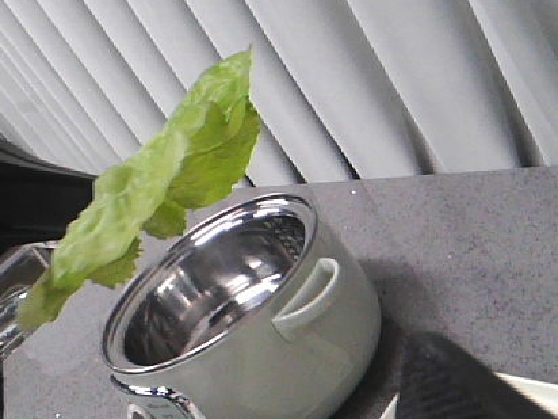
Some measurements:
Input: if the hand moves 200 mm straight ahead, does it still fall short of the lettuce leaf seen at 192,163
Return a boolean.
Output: false
